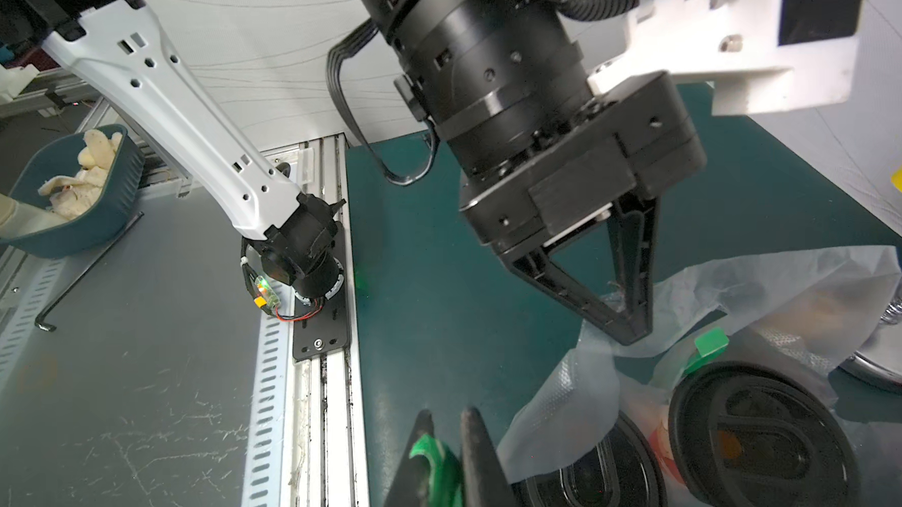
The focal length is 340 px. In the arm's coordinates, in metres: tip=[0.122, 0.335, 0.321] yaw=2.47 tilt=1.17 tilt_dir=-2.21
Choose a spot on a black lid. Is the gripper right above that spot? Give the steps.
Black lid: at (761, 449)
Spot straight below the gripper: (441, 432)
Offset right in the image: about 0.173 m
Offset up in the image: about 0.017 m (as if seen from straight overhead; perspective puts the point's pixel below the landing spot)
Image right, in the arm's axes = (cos(yaw), sin(yaw)) = (cos(2.47), sin(2.47)) = (-0.783, 0.622)
Image up, in the arm's axes = (-sin(yaw), cos(yaw)) = (-0.622, -0.783)
Move = offset right * image right + offset up * image up = 0.173 * (-0.783, 0.622) + 0.017 * (-0.622, -0.783) = (-0.146, 0.094) m
Goal = tip + move = (0.122, 0.335) + (-0.146, 0.094) = (-0.024, 0.429) m
Distance to move = sqrt((-0.146)^2 + 0.094^2) = 0.174 m
Lined up (within 0.02 m)? 0.174 >= 0.02, so no
